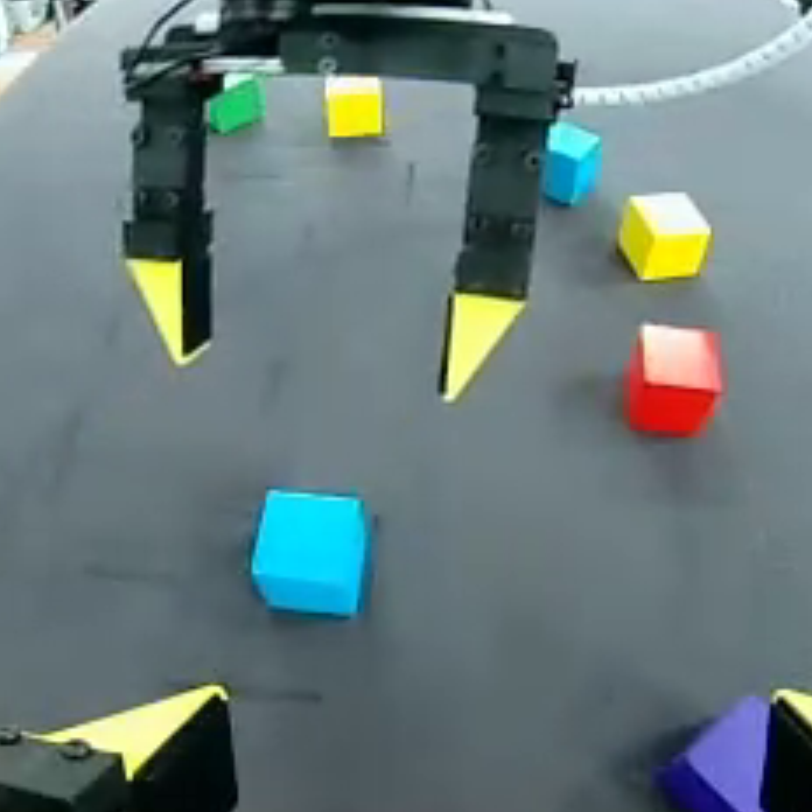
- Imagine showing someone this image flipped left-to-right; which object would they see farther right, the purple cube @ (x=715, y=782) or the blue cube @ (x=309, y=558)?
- the blue cube
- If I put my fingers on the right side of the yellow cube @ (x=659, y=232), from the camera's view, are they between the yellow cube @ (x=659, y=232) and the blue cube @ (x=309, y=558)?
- no
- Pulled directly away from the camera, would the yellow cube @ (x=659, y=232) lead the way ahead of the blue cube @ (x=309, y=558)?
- yes
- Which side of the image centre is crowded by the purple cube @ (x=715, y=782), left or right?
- right
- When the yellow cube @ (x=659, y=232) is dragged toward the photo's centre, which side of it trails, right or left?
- right
